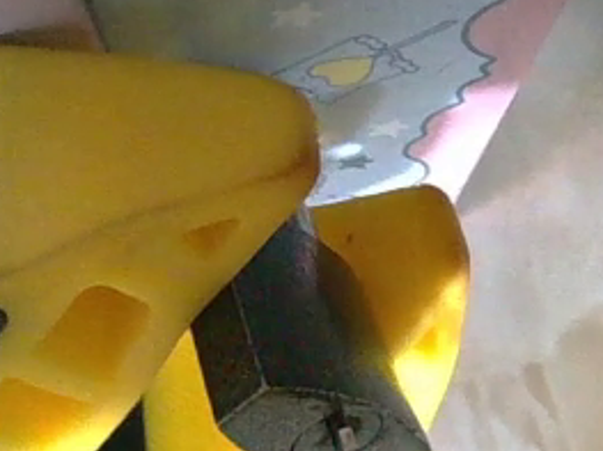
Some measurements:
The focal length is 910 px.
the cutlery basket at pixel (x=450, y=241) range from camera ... no cutlery basket in view
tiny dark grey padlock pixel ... (x=269, y=346)
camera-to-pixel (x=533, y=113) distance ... 163 millimeters
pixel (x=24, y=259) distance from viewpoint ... 86 millimeters
